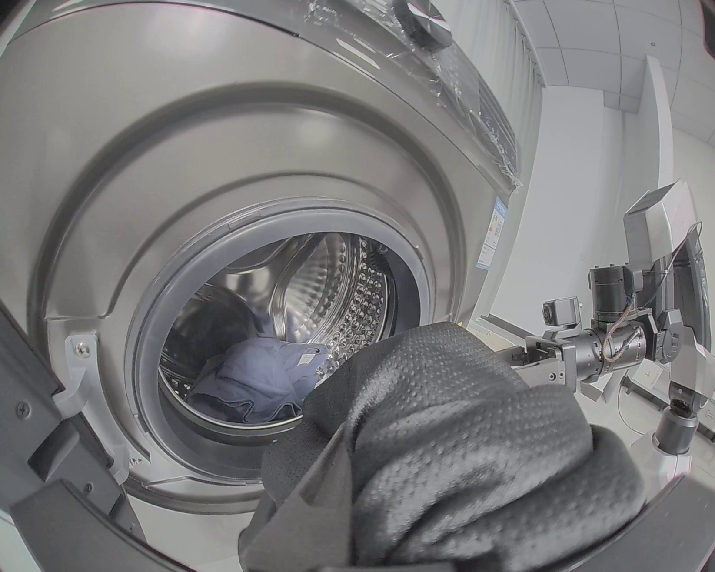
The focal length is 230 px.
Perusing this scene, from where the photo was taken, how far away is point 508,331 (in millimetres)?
2096

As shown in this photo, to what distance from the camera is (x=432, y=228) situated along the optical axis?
0.775ft

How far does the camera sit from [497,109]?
0.744 feet

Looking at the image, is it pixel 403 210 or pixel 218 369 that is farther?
pixel 218 369

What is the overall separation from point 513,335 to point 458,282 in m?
2.327

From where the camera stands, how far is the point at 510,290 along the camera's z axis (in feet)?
6.936

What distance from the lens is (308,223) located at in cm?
14.7

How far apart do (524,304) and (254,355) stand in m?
2.524

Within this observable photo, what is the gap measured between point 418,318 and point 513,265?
2404 mm

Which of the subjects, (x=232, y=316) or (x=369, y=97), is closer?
(x=369, y=97)

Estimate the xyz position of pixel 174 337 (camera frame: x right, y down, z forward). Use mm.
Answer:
(-364, 97, 369)

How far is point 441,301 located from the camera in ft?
0.998

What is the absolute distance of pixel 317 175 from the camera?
0.146m

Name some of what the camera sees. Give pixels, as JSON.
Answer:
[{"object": "drum", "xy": [333, 291]}, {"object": "bunched garment", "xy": [456, 455]}]

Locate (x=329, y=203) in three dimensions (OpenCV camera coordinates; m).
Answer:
(-0.020, -0.058, 0.153)

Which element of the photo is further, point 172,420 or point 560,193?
point 560,193

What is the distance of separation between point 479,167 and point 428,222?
0.104 m

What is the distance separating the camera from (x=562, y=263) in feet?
5.664
